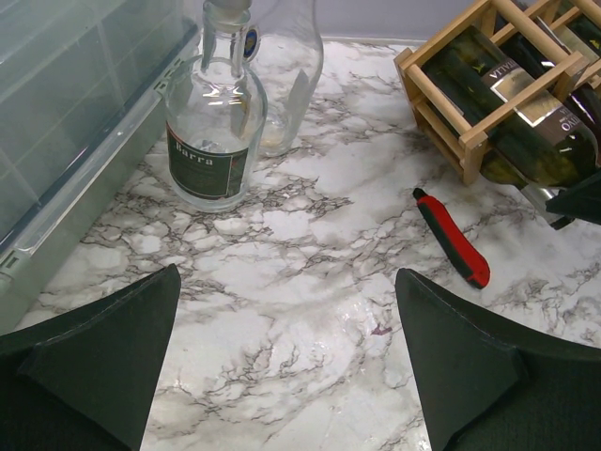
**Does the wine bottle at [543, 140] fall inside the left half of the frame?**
No

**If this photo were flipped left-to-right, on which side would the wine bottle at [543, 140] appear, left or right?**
Left

